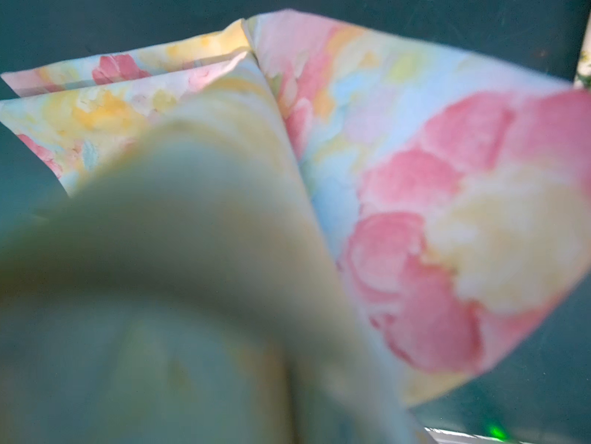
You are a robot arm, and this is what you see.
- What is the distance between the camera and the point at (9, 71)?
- 18.7 centimetres
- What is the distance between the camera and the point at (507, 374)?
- 25.9 centimetres
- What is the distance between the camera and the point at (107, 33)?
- 16.6 centimetres
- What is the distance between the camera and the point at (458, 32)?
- 13.8 centimetres
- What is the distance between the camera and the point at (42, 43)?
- 17.6 centimetres
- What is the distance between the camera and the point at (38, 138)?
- 19.8 centimetres
